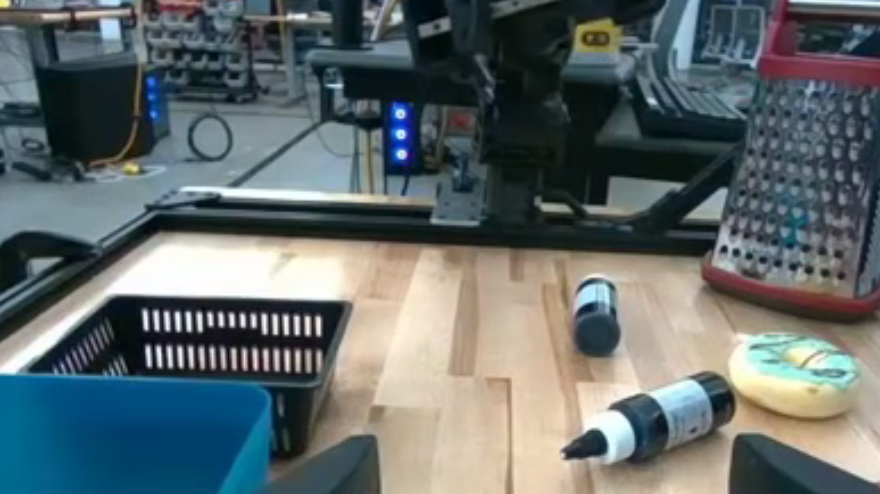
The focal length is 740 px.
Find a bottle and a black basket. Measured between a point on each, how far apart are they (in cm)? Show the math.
Bottle: pixel (665, 417), depth ~ 40.9 cm
Black basket: pixel (217, 338), depth ~ 47.0 cm
Offset in the image plane ~ 27.5 cm
Depth offset = 47.0 - 40.9 = 6.1 cm
Straight-line distance = sqrt(offset in the image plane**2 + depth offset**2) = sqrt(27.5**2 + 6.1**2) = 28.2 cm
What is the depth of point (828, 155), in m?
0.596
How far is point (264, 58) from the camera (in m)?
5.218
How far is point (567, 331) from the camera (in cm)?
57.5
